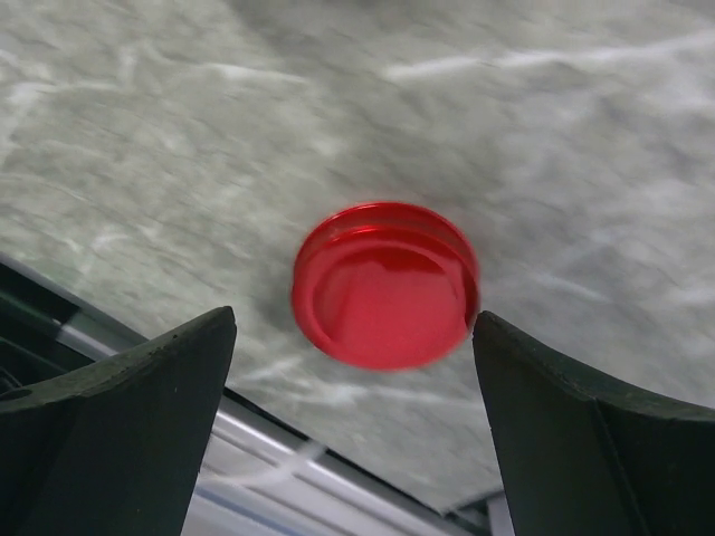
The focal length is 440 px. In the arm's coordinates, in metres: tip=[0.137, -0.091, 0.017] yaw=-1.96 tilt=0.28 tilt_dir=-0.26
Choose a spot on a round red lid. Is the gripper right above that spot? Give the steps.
Round red lid: pixel (385, 273)
Going straight down, the gripper lands at: (350, 320)
Error right in the picture: about 0.011 m
Error up in the picture: about 0.020 m
Picture right, in the arm's axes = (cos(yaw), sin(yaw)) = (cos(-1.96), sin(-1.96)) = (-0.379, -0.925)
Picture up, in the arm's axes = (-sin(yaw), cos(yaw)) = (0.925, -0.379)
Move = error right * picture right + error up * picture up = 0.011 * (-0.379, -0.925) + 0.020 * (0.925, -0.379) = (0.014, -0.018) m
New position = tip + move = (0.137, -0.091) + (0.014, -0.018) = (0.151, -0.109) m
Distance to move = sqrt(0.014^2 + (-0.018)^2) = 0.023 m
Lined up (within 0.02 m)? 0.023 >= 0.02, so no
